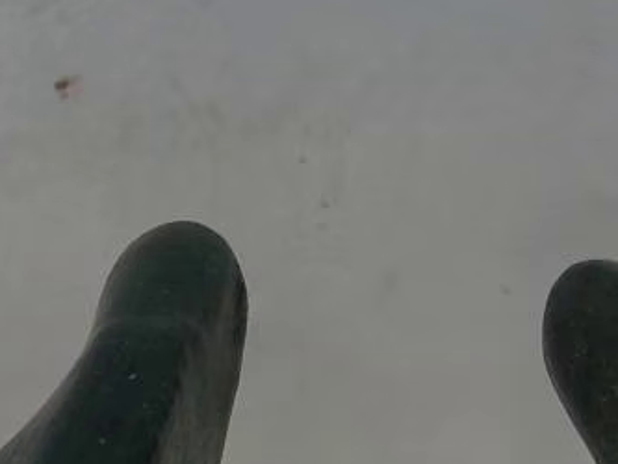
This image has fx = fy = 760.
How much distance separates the camera from point (x=179, y=331) in inches? Reply in plain English.
Answer: About 2.9 inches.
Say whether point (x=301, y=247) is located less than 10 inches from the camera that shot this.
Answer: no
I wonder if point (x=568, y=364) is further away from the camera than point (x=557, y=140).
Answer: no
Estimate how far from the lens point (x=533, y=23) is. (Unit: inches) Reply in plain English.
Answer: That's 17.5 inches.
What distance separates point (x=607, y=271) from the camera in inches? Reply in plain English.
Answer: Point (x=607, y=271) sits about 3.7 inches away.
Work out how far point (x=568, y=309) is from point (x=607, y=271). (Unit: inches) Reply in plain English.
Answer: Best guess: 0.3 inches.
